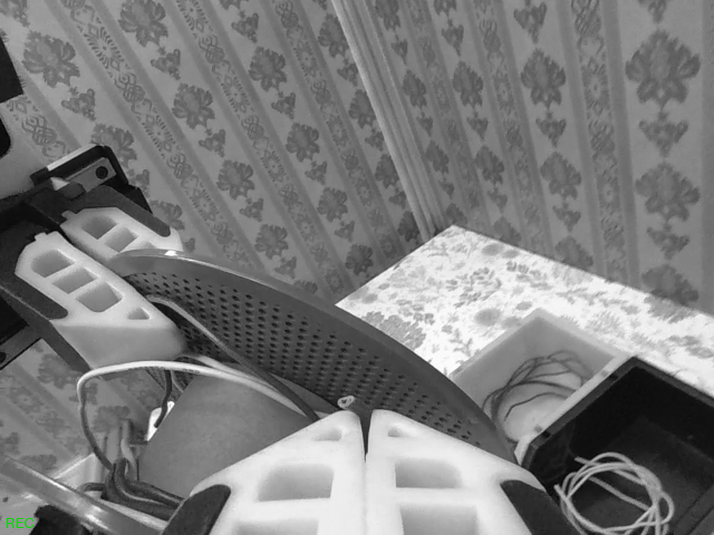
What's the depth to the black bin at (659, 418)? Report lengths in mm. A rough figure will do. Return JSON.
{"value_mm": 424}
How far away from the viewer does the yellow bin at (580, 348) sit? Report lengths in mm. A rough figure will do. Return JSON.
{"value_mm": 475}
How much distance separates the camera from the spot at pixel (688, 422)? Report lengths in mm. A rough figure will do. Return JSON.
{"value_mm": 394}
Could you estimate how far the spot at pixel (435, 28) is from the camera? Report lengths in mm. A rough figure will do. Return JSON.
{"value_mm": 639}
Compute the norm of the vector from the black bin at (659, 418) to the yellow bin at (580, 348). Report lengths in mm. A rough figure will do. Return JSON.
{"value_mm": 95}
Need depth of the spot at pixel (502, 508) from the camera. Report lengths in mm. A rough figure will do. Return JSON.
{"value_mm": 57}
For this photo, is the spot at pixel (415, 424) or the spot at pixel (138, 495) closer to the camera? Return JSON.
{"value": "spot at pixel (415, 424)"}
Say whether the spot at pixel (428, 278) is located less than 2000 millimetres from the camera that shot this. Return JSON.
{"value": true}
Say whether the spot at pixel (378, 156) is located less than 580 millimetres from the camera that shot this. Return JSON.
{"value": false}
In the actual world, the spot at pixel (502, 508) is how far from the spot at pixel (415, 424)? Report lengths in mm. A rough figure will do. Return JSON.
{"value_mm": 27}
